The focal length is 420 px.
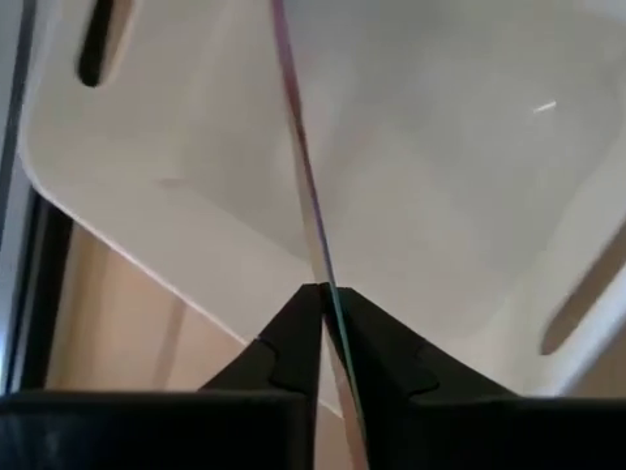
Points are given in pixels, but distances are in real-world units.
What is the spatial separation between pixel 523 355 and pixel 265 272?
0.376 feet

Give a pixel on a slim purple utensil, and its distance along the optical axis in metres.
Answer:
(303, 171), 0.201 metres

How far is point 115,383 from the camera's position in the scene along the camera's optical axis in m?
0.259

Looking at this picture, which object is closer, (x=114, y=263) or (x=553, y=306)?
(x=553, y=306)

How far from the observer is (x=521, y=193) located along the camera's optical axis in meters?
0.172

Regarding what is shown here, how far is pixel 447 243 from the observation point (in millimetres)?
184

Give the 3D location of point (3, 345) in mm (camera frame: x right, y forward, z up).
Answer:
(-213, 274, -76)

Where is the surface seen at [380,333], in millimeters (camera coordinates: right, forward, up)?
(12, 79, -18)

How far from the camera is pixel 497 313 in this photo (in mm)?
180

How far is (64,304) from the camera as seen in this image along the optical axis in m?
0.269

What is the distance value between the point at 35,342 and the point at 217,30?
0.752 ft

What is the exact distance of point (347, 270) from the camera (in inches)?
7.87

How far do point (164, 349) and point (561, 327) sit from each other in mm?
201

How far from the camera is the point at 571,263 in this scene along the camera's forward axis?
0.169 m

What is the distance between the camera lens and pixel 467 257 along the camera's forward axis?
0.181 metres

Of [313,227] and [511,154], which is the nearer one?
[511,154]

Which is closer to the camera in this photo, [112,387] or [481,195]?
[481,195]

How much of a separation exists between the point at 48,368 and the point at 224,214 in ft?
0.602
